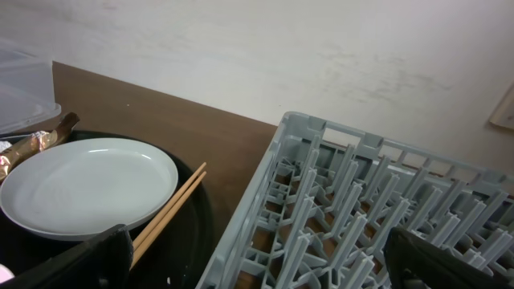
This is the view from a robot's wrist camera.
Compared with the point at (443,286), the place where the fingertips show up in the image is higher.
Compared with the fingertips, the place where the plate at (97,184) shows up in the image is higher.
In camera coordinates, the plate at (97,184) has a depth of 13.3 inches.
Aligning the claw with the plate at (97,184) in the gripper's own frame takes 8.1 inches left and 4.6 inches down.
